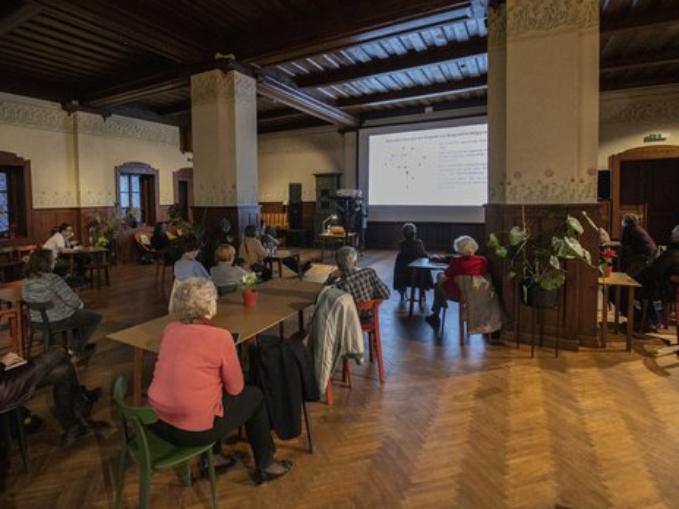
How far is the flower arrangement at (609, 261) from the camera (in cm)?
374.4
